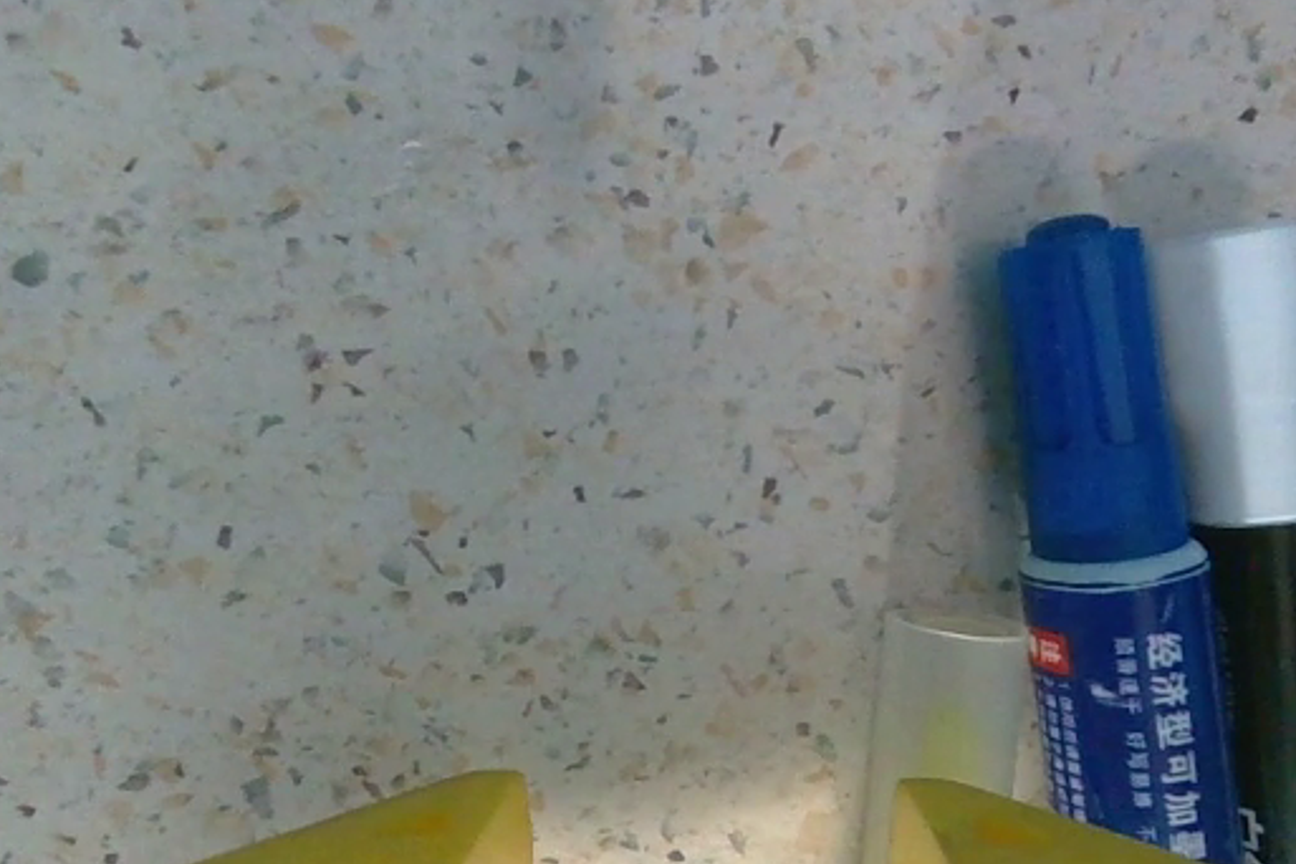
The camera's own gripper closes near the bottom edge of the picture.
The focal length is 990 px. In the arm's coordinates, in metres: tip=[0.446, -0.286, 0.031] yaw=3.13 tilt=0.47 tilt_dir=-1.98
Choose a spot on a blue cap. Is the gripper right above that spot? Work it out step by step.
Blue cap: at (1100, 408)
Spot straight below the gripper: (681, 772)
Error right in the image ≈ 0.039 m
Error up in the image ≈ 0.040 m
Image right, in the arm's axes = (cos(yaw), sin(yaw)) = (cos(3.13), sin(3.13)) = (-1.000, 0.012)
Image up, in the arm's axes = (-sin(yaw), cos(yaw)) = (-0.012, -1.000)
Move = error right · image right + error up · image up = 0.039 · (-1.000, 0.012) + 0.040 · (-0.012, -1.000) = (-0.039, -0.040) m
New position = tip + move = (0.446, -0.286) + (-0.039, -0.040) = (0.407, -0.326) m
Length of the move = √((-0.039)² + (-0.040)²) = 0.056 m
Lined up (within 0.02 m)? 0.056 ≥ 0.02, so no
